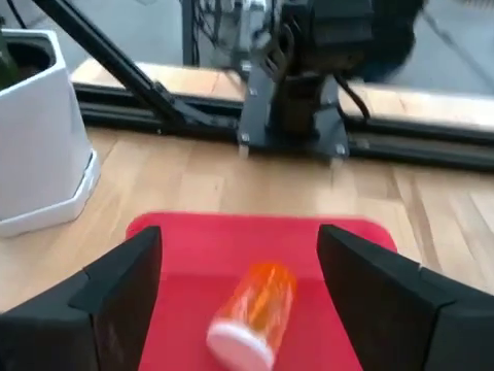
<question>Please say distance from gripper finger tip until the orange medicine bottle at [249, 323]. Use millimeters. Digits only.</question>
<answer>111</answer>
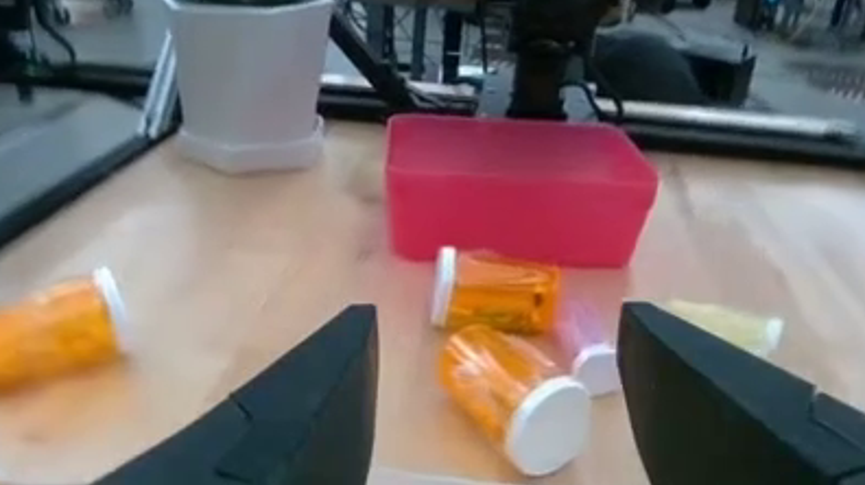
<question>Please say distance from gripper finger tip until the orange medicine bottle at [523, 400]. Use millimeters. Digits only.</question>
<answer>195</answer>
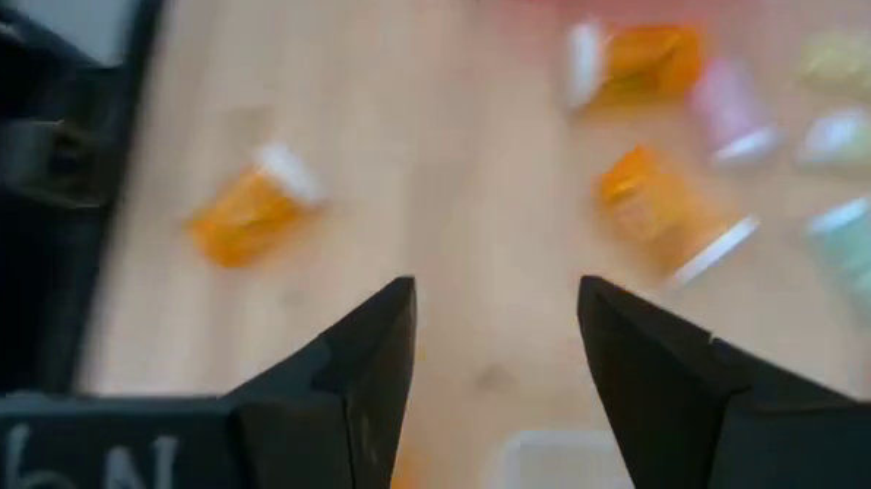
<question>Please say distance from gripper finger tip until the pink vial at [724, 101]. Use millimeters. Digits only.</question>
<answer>229</answer>
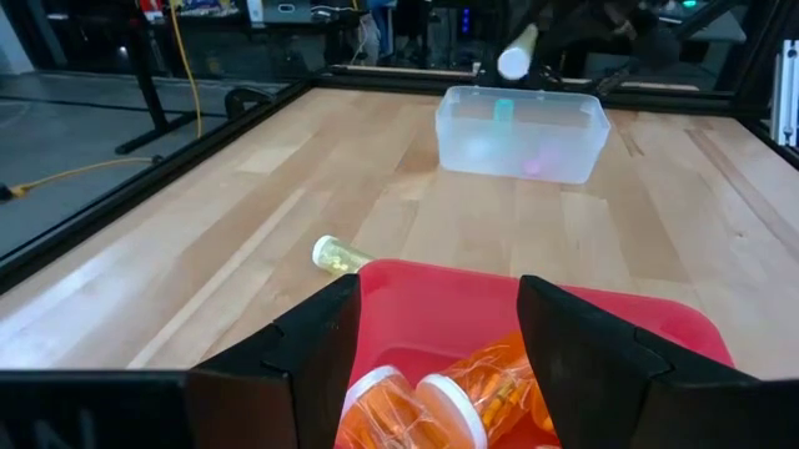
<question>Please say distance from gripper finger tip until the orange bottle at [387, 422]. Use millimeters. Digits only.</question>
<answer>100</answer>
